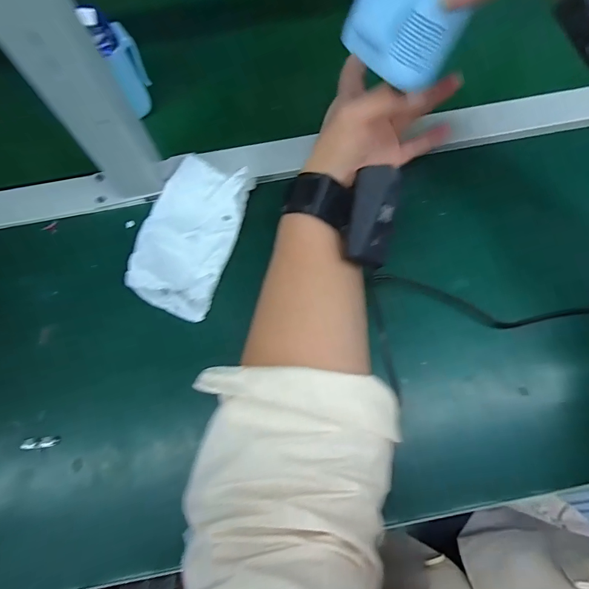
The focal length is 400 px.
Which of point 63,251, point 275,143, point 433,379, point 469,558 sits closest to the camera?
point 469,558

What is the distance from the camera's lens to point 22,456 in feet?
0.993

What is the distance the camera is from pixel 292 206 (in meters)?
0.304

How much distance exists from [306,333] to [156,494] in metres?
0.185

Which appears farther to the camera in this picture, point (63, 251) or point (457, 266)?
point (63, 251)

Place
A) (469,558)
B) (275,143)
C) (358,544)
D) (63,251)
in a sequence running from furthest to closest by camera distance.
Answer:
(63,251) > (275,143) > (469,558) > (358,544)

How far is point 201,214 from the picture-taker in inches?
14.16

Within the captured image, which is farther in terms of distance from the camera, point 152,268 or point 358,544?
point 152,268

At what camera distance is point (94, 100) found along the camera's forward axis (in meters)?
0.284

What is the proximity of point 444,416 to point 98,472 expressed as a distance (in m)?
0.263

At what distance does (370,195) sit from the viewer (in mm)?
281

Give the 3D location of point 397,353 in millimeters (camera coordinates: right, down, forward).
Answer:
(81, 47, 315)

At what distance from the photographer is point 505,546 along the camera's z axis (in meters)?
0.245

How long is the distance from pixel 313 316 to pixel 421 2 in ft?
0.629

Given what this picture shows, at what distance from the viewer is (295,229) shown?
0.294 meters

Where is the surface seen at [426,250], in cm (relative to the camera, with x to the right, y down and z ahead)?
(11.2, -3.7, 33.7)

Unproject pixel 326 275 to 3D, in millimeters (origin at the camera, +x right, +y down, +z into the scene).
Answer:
(22, -14, 277)

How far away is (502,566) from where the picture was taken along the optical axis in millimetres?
238

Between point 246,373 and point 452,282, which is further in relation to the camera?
point 452,282

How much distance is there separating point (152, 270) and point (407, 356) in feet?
0.709

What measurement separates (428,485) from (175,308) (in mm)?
241

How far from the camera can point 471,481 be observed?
11.92 inches
